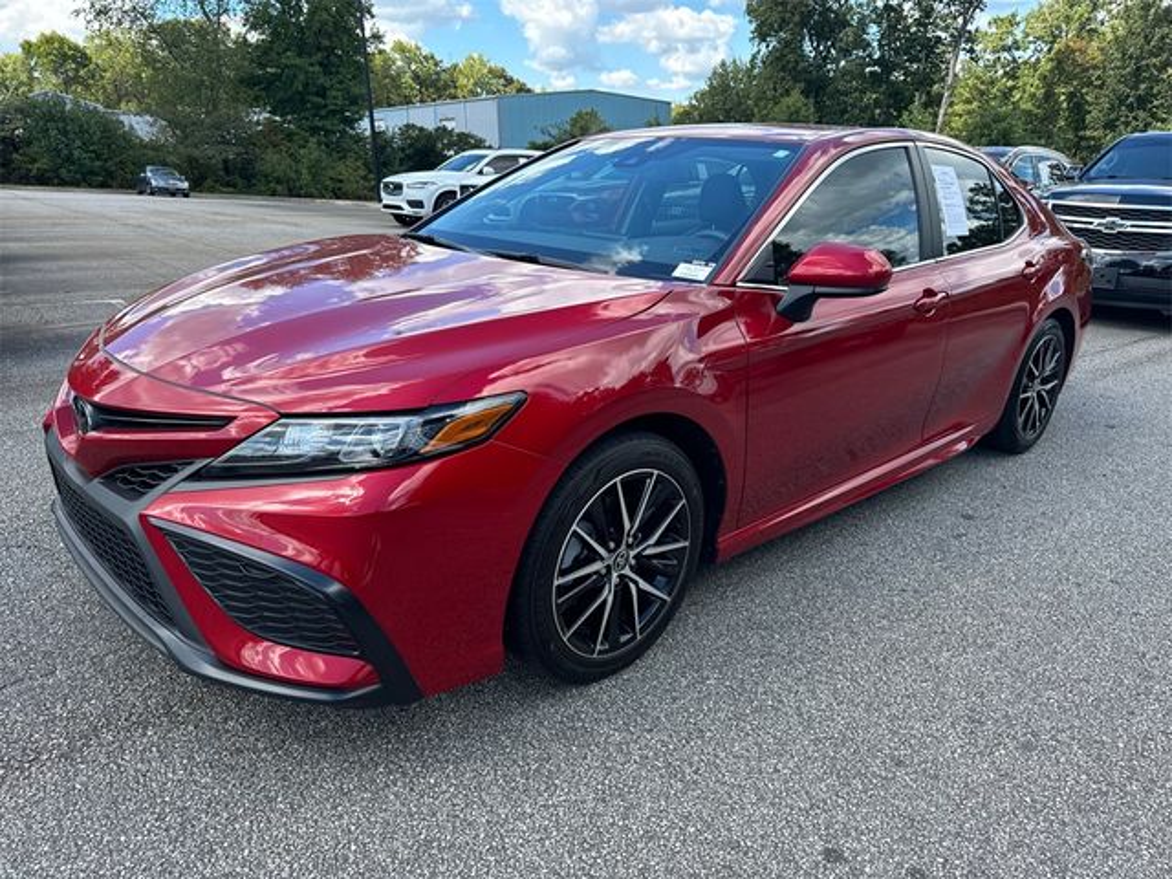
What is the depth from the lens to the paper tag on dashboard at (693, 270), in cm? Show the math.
Edges: (674, 269), (710, 272)
True size parallel to the image plane ≈ 12.0 cm
Apparent size = √((710 − 674)² + (272 − 269)²) = 36 px
Focal length ≈ 840 px
Depth = focal length × true size / apparent size = 840 × 12.0 / 36 = 280.0 cm
